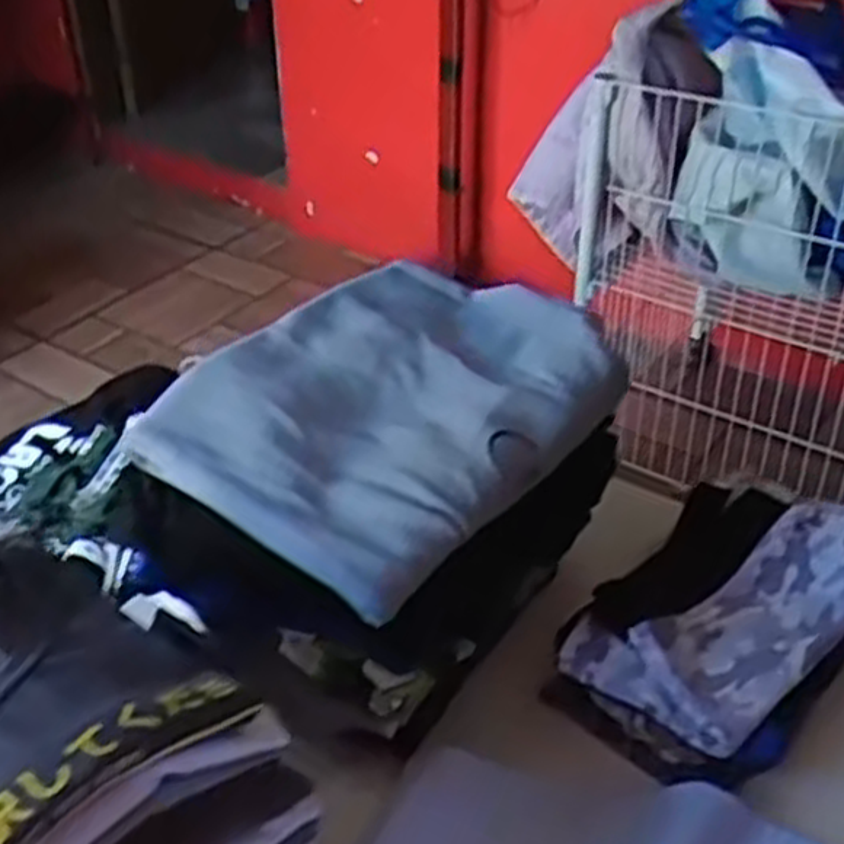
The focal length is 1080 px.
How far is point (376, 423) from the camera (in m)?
0.69
